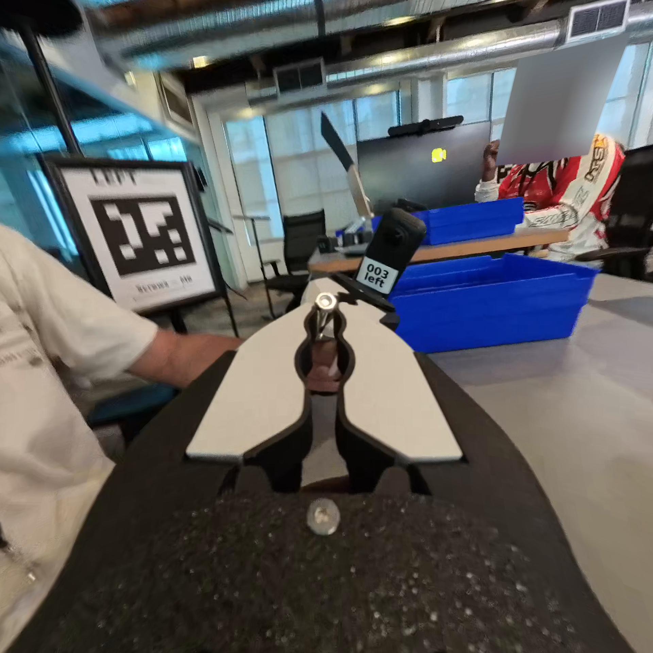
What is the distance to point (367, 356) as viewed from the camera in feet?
0.30

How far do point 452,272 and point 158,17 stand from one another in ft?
12.59

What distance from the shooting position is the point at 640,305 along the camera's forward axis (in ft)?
1.59

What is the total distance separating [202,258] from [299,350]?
2.090ft

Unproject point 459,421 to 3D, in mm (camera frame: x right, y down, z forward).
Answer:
(35, 25, 71)

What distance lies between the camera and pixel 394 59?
354.0 cm

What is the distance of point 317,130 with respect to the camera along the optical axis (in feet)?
14.59

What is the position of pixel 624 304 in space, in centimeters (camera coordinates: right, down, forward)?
(54.0, -3.9, 49.7)

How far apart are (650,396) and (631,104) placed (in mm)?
6522

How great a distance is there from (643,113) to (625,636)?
22.310 ft

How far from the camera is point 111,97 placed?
9.032 ft

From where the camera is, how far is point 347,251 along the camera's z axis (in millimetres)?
861

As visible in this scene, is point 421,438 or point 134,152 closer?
point 421,438

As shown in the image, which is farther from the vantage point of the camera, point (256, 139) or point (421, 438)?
point (256, 139)

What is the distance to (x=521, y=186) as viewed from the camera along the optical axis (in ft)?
3.99

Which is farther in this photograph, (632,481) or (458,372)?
(458,372)

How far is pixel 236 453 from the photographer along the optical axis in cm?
6.3

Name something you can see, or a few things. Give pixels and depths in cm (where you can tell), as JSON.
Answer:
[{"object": "bolt shaft", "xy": [321, 323]}, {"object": "blue plastic bin", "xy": [495, 311], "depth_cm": 39.1}, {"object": "nut", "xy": [325, 303], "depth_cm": 12.7}, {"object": "grey table", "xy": [565, 406], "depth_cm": 28.7}]
